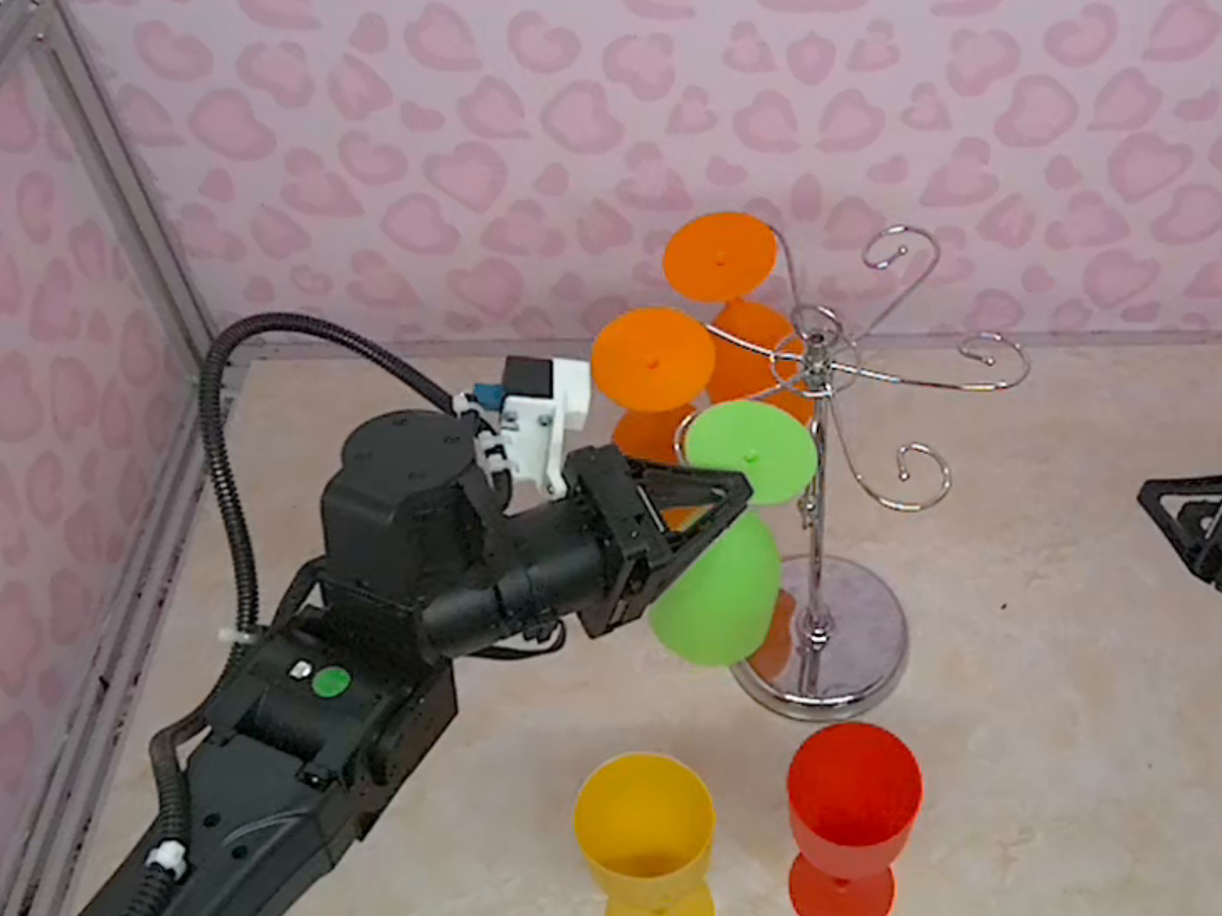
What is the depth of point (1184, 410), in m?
1.195
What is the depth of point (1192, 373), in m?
1.218
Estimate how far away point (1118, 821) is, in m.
0.926
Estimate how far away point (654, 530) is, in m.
0.628
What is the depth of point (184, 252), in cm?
117.3
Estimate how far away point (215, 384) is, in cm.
60.6
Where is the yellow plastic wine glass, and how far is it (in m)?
(641, 819), 0.804 m
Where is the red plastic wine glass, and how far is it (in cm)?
(853, 794), 76.4 cm
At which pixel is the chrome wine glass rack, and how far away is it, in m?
(836, 642), 1.042 m
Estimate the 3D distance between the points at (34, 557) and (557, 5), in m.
0.599
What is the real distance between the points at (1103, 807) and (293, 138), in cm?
85.7
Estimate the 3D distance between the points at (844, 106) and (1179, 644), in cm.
52.5
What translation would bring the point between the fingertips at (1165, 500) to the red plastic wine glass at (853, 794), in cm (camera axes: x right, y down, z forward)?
-20.0, 17.8, -2.9
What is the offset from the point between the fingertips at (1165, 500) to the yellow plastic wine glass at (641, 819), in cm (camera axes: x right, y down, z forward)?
-33.2, 20.5, 1.1
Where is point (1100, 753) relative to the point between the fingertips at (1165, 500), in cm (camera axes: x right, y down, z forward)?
0.5, 19.9, 16.3
